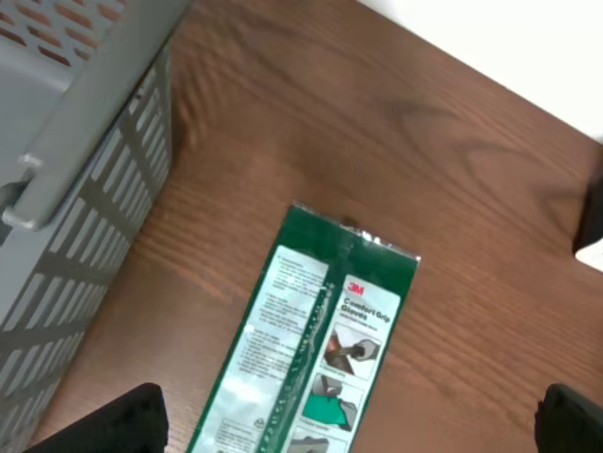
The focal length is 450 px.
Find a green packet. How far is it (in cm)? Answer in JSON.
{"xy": [287, 402], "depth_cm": 39.5}
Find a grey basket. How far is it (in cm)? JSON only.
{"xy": [58, 136], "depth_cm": 13.9}
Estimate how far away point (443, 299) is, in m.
0.463
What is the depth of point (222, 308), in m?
0.407
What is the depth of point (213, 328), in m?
0.402
